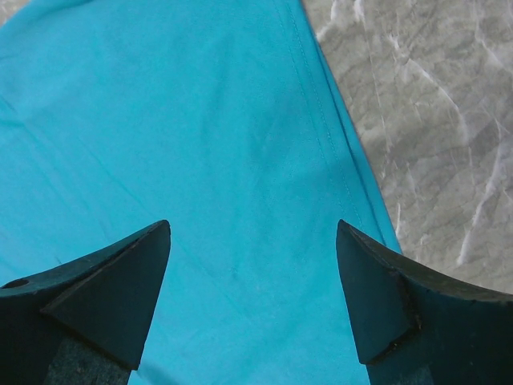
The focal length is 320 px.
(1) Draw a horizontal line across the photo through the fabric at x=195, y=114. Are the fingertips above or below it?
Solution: The fingertips appear below the fabric at x=195, y=114 in the photo.
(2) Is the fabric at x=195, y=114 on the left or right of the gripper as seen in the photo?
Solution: For the fabric at x=195, y=114, it's left.
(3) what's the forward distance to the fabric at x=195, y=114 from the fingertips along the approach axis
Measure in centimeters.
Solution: About 12.1 cm.
